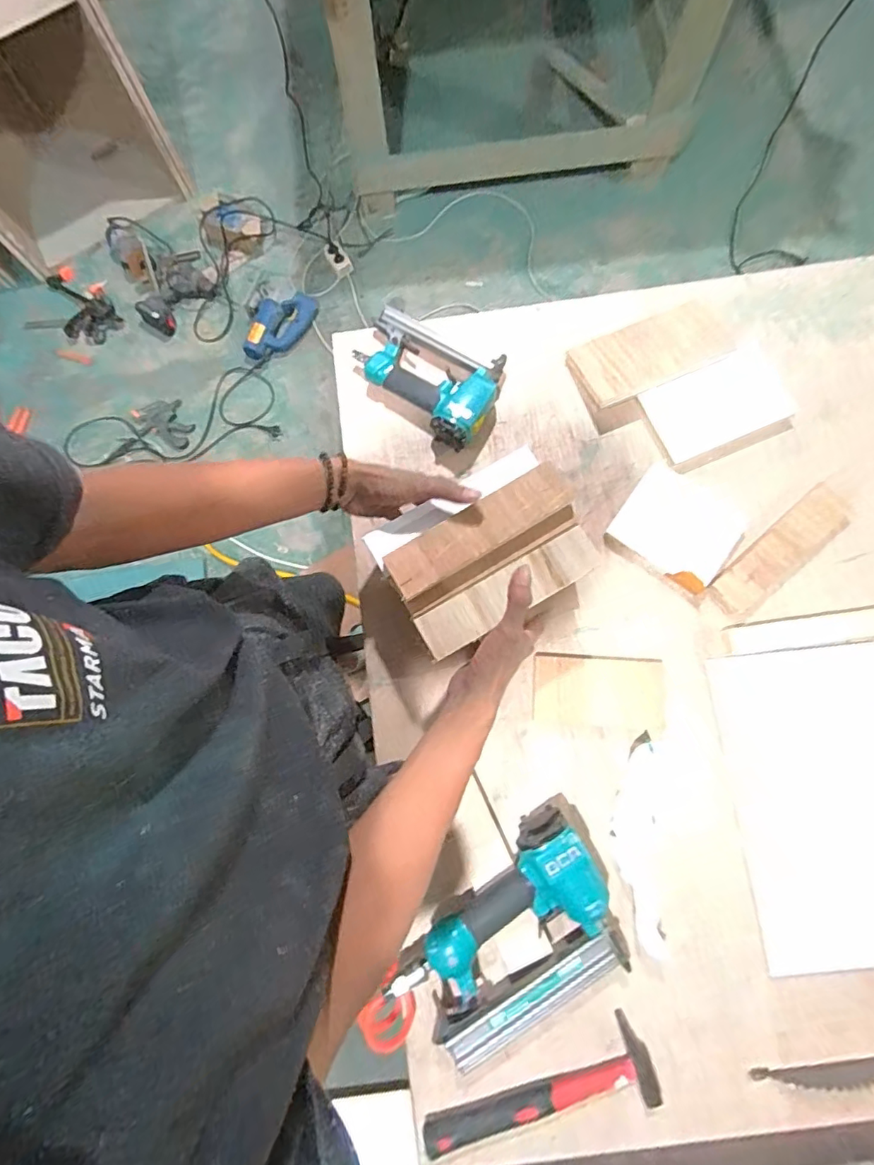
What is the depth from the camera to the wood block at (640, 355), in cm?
67.7
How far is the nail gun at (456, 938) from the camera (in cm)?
52.9
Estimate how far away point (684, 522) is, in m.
0.63
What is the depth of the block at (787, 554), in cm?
62.3
